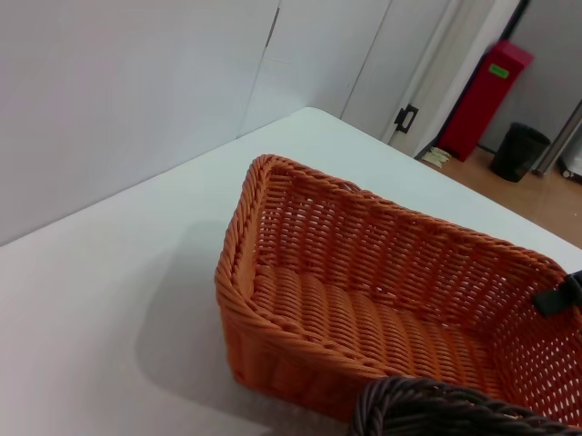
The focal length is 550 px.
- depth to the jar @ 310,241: Not in the image.
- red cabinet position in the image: 486,96
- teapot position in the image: No teapot in this image.
